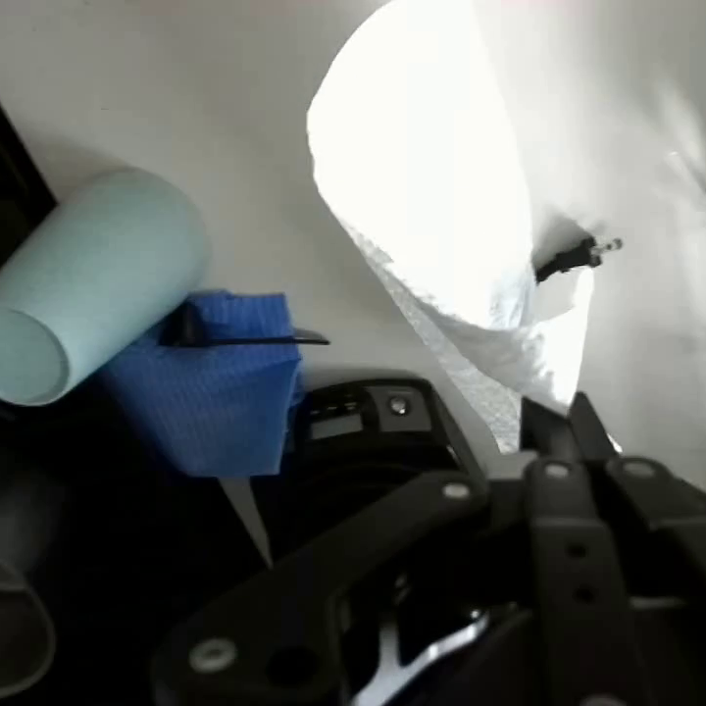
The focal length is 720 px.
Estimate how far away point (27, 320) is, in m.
0.332
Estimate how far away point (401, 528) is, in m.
0.110
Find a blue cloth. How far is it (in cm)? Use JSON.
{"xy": [207, 398], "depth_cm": 53.0}
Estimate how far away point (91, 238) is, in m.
0.385
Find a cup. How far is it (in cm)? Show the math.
Location: (106, 266)
Opposite edges: (33, 232), (125, 345)
Apparent size = sqrt((125 - 33)^2 + (345 - 232)^2) = 146 px
Actual size ≈ 7.7 cm
Depth = focal length * actual size / apparent size = 720 * 7.7 / 146 = 38.0 cm
